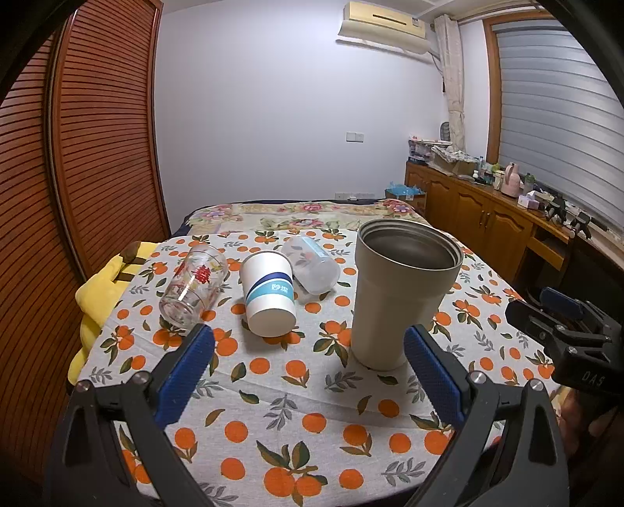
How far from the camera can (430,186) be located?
1868 millimetres

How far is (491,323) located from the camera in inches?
10.55

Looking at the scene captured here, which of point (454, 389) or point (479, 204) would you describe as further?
point (479, 204)

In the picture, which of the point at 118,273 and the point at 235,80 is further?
the point at 235,80

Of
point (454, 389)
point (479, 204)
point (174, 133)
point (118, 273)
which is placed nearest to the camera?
point (454, 389)

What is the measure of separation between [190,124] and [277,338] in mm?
2230

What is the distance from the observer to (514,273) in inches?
42.10

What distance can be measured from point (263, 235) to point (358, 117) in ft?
6.655

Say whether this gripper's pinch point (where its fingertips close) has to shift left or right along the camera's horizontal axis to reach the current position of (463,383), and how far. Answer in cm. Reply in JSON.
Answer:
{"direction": "right", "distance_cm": 5.2}

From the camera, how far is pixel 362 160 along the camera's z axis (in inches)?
85.58

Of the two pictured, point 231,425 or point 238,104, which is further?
point 238,104

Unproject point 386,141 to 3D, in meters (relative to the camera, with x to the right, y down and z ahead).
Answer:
(0.760, -1.174, 2.106)

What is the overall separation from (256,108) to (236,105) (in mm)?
182

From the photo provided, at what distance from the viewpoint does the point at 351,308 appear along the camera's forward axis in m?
0.305

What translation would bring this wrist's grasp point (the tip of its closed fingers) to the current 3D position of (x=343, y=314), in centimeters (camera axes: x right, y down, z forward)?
(4.2, 3.5, 16.4)

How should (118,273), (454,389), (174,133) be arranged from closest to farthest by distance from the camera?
1. (454,389)
2. (118,273)
3. (174,133)

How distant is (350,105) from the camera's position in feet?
6.173

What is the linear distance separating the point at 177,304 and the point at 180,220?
7.576ft

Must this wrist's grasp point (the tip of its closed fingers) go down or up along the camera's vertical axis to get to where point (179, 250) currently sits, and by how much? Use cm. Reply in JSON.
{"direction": "up", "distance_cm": 5.2}

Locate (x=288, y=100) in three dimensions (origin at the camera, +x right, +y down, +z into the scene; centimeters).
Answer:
(-19.4, -140.8, 178.8)

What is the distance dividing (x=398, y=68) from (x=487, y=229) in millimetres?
1786

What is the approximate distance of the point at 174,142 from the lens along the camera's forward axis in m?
1.773

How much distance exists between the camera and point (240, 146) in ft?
6.343

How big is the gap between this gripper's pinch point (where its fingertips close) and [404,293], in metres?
0.071

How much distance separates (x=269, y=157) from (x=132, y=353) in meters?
2.108

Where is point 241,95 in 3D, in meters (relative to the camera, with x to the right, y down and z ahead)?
(-0.611, -1.438, 1.686)

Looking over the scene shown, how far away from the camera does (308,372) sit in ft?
0.721
